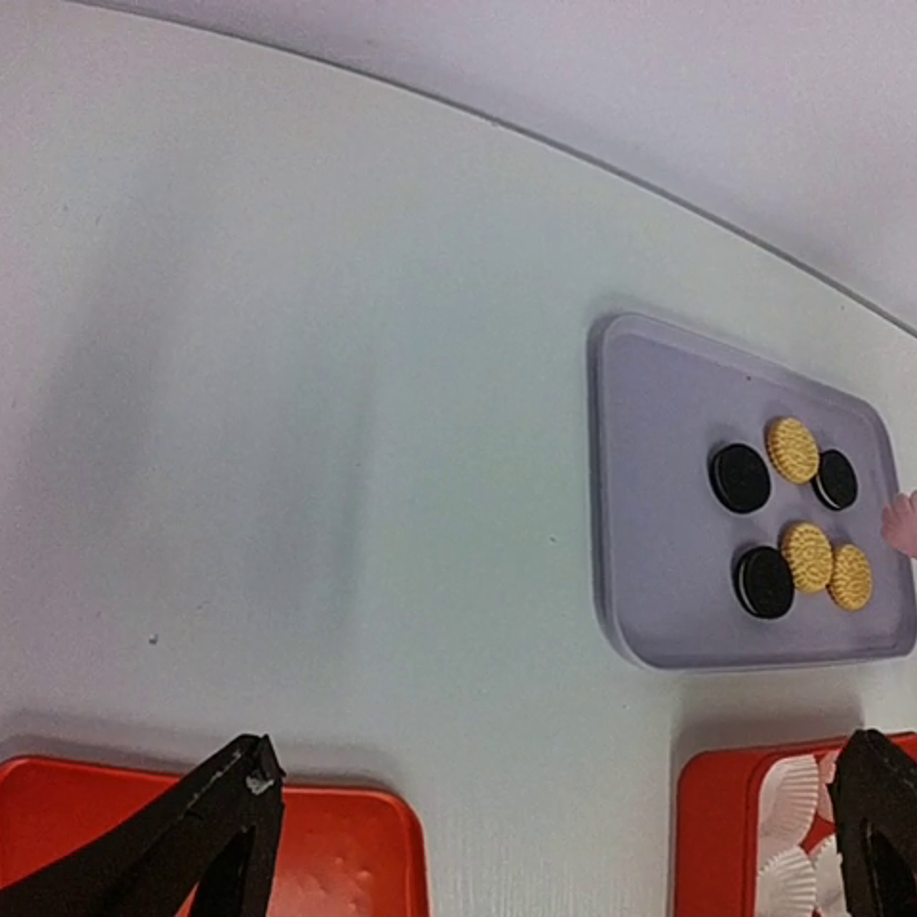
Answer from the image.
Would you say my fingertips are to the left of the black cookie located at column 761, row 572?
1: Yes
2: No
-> 1: Yes
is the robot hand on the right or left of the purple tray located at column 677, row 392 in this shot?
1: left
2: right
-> 1: left
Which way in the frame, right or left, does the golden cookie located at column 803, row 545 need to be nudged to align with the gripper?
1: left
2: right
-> 1: left
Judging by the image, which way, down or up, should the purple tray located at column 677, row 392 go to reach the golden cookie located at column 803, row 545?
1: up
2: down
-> 2: down
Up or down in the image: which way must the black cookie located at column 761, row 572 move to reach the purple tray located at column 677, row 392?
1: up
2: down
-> 1: up
